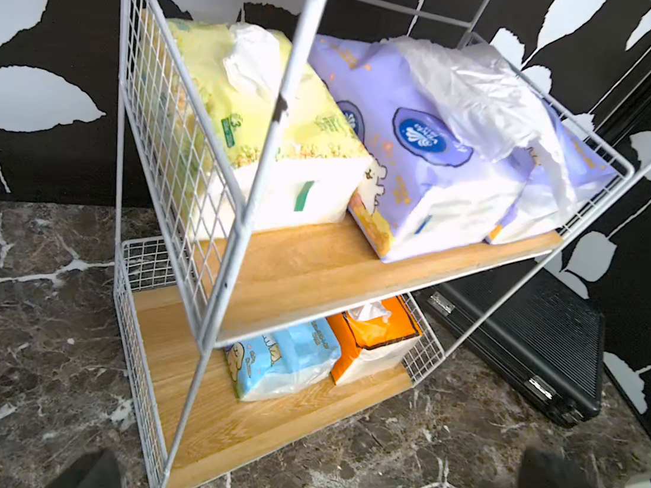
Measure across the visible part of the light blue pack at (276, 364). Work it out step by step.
Real span ≈ 10.9 cm
Edge pixels: (231, 377), (339, 346)
Span in the image = √((339 - 231)² + (377 - 346)²) = 112 px
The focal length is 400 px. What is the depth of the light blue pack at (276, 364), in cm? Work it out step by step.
Depth = focal length × real span / span in the image = 400 × 10.9 / 112 = 38.9 cm
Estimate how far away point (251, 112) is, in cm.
18.3
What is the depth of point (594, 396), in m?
0.512
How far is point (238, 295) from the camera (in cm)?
18.4
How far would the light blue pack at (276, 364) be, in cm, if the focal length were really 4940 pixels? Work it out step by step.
Depth = focal length × real span / span in the image = 4940 × 10.9 / 112 = 480.8 cm
